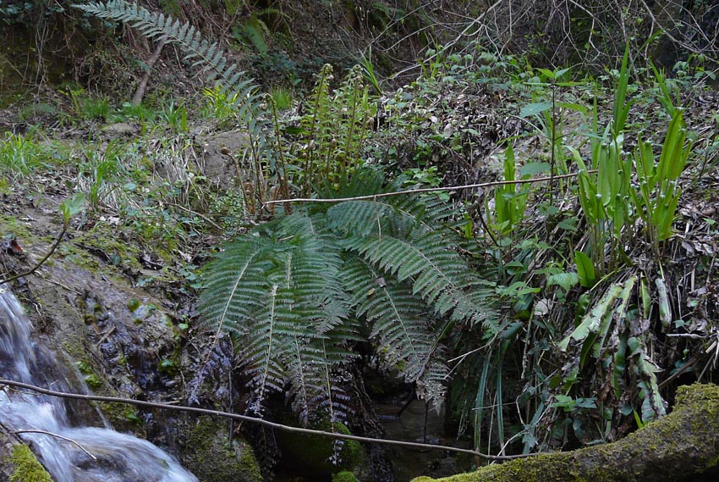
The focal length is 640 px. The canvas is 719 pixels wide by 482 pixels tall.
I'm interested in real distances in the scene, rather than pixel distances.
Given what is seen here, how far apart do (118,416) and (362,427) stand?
42.8 inches

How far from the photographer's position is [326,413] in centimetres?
272

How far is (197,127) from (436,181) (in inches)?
90.2

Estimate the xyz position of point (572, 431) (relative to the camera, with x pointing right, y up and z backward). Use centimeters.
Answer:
(81, -72, -244)

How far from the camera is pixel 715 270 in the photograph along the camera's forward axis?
92.6 inches

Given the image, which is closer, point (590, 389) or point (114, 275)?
point (590, 389)

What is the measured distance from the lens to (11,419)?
2.07 meters

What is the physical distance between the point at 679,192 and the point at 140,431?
2286 mm

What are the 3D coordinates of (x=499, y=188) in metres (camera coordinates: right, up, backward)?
(0.65, 0.24, -3.00)

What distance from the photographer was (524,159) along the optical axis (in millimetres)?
3674

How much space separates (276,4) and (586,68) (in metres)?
4.83

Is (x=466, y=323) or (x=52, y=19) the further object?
(x=52, y=19)

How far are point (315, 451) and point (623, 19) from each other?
3.96 meters

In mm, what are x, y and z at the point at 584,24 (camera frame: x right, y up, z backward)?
(2211, 2124, -6309)

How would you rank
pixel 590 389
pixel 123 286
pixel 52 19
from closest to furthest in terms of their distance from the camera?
pixel 590 389 → pixel 123 286 → pixel 52 19

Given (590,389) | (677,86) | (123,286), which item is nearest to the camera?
(590,389)

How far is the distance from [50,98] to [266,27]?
3.34 metres

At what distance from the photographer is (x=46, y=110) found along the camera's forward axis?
6004 mm

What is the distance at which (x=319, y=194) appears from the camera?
335cm

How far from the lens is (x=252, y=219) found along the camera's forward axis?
11.9ft

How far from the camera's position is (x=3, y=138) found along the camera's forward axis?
17.6ft

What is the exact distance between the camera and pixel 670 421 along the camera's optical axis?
1841 mm

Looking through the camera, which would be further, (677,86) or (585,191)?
(677,86)
